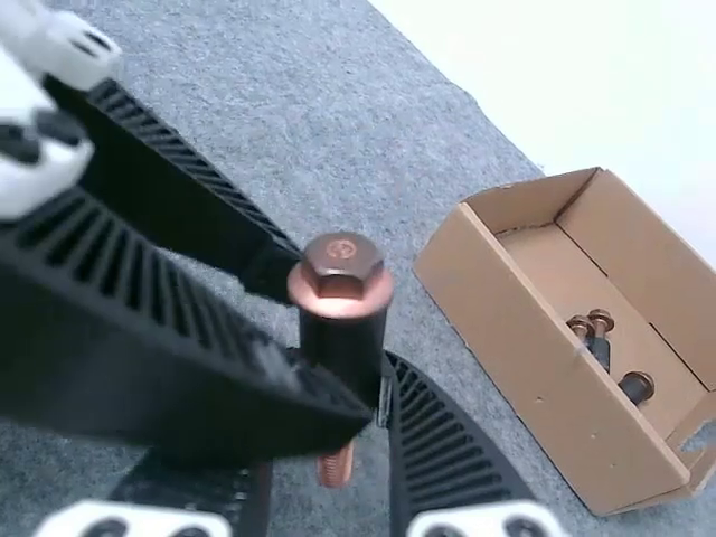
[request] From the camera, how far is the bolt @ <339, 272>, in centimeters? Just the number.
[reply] 9.9
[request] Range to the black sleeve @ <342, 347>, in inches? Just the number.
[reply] 4.3
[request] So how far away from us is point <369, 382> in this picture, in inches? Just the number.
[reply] 4.8
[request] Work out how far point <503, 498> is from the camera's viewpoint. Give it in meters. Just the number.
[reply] 0.081
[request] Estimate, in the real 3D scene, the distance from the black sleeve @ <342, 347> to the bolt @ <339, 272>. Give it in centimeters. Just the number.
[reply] 1.9
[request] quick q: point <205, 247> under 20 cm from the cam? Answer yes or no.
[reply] yes
